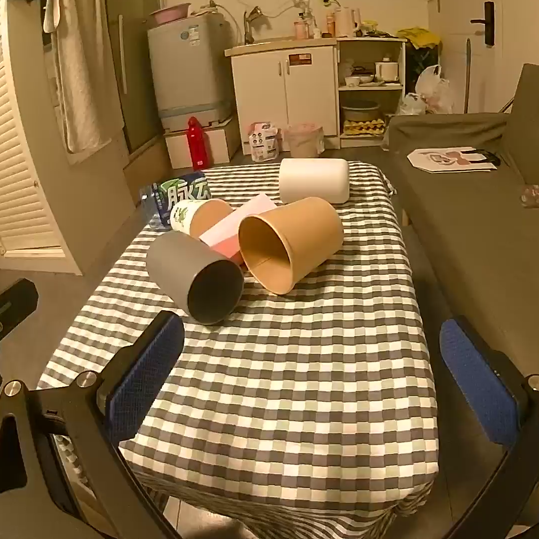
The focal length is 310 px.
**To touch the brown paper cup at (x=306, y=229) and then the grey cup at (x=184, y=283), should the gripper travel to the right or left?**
left

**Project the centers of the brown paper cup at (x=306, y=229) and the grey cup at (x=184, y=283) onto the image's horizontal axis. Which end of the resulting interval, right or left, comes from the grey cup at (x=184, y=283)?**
left

